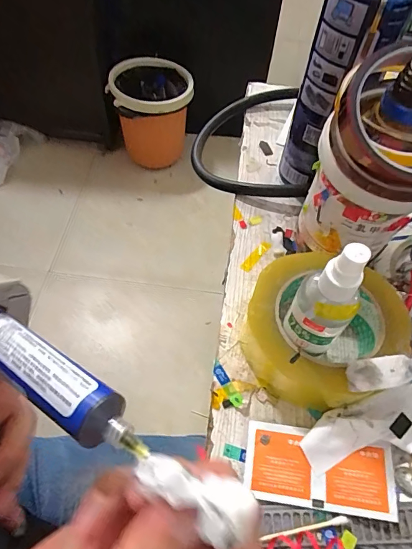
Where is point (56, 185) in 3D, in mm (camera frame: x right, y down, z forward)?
(-540, -322, 1441)

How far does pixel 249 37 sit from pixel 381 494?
4.162ft

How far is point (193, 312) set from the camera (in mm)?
1182

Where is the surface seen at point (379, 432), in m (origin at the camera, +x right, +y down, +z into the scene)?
(0.121, 0.110, 0.279)

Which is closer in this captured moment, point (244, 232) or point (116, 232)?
point (244, 232)

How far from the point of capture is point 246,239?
0.393m

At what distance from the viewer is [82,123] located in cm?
148.7

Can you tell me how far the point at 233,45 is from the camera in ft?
3.981

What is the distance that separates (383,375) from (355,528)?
0.102 metres

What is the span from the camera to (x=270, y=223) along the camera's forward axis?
40.7 cm

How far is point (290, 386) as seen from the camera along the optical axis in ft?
1.013

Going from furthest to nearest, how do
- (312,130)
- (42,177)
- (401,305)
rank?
(42,177), (312,130), (401,305)

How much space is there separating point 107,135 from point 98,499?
1480 millimetres

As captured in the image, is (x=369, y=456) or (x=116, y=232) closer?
(x=369, y=456)

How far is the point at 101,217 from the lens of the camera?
1.394 meters

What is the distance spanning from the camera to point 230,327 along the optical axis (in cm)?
34.3

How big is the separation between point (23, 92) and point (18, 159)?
250 mm

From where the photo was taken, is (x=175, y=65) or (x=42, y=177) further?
(x=42, y=177)

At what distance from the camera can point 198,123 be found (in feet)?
5.038

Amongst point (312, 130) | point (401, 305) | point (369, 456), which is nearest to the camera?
point (369, 456)

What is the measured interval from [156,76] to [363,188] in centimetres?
126.3

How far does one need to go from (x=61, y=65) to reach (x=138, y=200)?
0.543 metres

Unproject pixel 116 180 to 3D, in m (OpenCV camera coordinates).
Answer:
(-0.329, -0.345, 1.461)
